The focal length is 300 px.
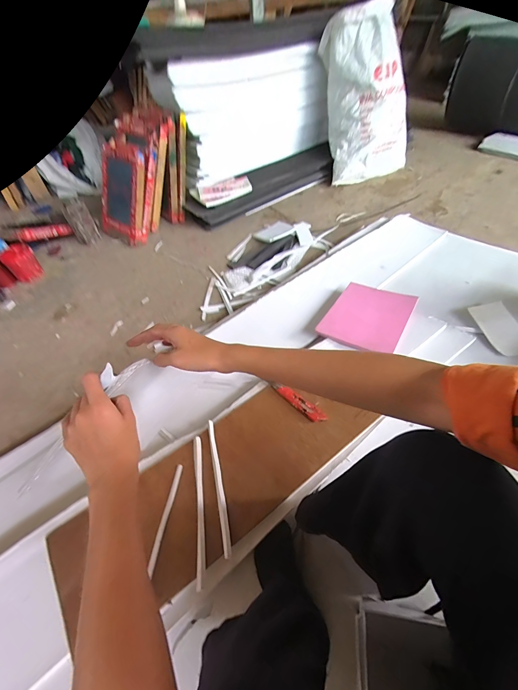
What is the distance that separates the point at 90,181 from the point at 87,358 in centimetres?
156.4

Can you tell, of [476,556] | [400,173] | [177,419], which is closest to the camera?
[476,556]

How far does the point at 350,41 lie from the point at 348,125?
323 millimetres

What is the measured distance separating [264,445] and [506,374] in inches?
19.64

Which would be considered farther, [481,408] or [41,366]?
[41,366]

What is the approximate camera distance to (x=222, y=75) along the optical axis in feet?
4.680

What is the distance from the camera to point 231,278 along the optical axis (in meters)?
1.247

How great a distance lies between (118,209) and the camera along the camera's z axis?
144.9 cm

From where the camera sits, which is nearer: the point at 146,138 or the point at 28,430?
the point at 28,430

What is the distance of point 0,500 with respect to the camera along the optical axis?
29.39 inches

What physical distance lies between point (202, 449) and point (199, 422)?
0.354 feet

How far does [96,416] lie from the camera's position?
31.6 cm

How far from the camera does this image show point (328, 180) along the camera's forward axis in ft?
5.675

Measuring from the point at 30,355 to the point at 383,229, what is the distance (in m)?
1.500

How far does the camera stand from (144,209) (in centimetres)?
141.7

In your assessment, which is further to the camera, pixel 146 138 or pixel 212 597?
pixel 146 138

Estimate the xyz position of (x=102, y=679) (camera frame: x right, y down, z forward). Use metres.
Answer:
(-0.093, 0.200, 0.180)

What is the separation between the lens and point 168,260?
1.387 m

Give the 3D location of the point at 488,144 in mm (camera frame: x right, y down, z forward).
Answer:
(1548, -1354, 2039)

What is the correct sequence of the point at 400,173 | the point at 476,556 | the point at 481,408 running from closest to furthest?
the point at 481,408 → the point at 476,556 → the point at 400,173

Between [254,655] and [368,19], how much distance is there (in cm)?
212.3

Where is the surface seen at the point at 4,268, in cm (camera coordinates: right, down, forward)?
(-110.8, -33.4, 131.8)

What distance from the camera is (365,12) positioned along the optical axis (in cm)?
134.0
